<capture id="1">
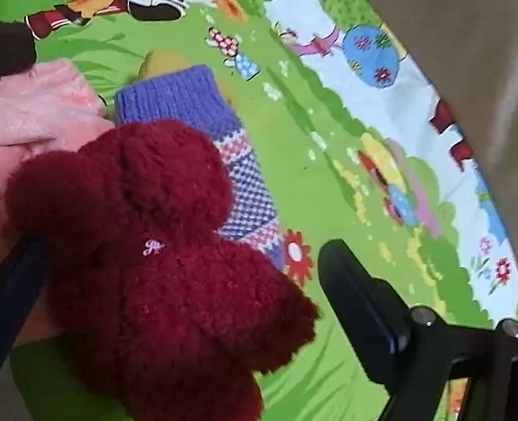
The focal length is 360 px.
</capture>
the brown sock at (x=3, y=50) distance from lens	0.133m
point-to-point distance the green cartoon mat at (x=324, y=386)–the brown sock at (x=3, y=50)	0.277m
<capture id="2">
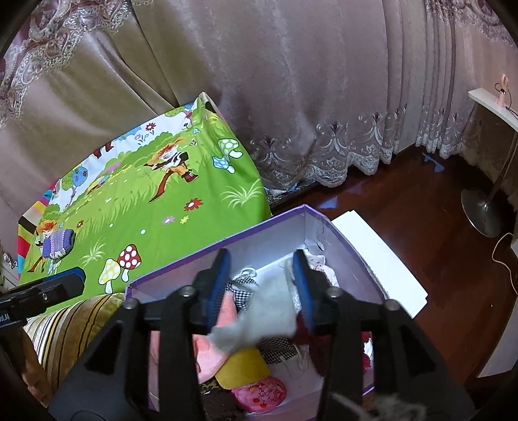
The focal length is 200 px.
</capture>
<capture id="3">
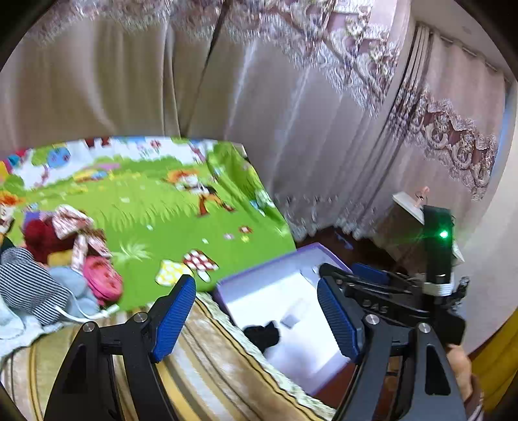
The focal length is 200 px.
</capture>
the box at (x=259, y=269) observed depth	0.375m
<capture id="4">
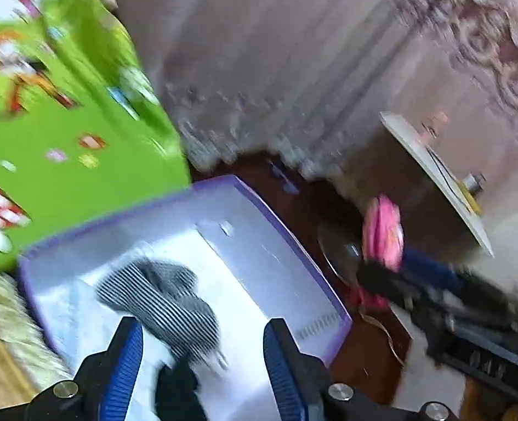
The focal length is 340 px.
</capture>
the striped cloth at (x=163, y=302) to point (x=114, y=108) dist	0.255m
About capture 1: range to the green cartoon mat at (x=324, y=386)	0.218m
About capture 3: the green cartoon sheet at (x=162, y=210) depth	0.420m
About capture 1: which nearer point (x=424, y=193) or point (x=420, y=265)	Point (x=420, y=265)
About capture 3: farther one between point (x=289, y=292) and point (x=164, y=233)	Point (x=289, y=292)
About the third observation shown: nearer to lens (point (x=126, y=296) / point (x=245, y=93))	Point (x=126, y=296)
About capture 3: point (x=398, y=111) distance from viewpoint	1.097m
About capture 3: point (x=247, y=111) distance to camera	0.681m
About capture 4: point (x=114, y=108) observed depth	0.397m
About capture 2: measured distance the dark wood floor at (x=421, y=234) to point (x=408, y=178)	0.421m
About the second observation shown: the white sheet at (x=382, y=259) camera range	0.278m
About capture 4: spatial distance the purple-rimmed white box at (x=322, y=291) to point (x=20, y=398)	0.367m
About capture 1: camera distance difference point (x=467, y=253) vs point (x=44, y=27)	0.271m
